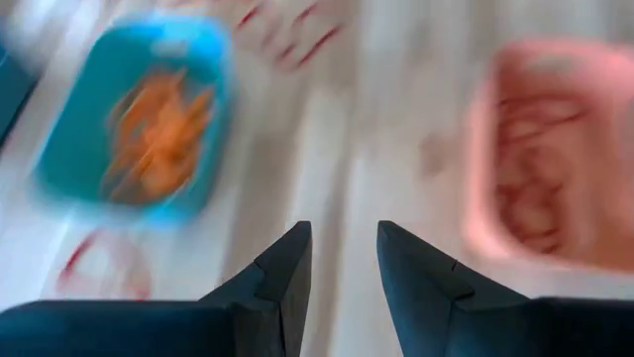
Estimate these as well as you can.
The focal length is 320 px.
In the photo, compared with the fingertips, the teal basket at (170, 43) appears higher.
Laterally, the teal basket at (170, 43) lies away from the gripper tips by 13 centimetres to the left.
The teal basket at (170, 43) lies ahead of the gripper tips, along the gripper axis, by 19 centimetres.
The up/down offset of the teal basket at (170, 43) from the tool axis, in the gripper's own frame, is 7 centimetres up.
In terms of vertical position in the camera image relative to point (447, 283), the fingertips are further up.
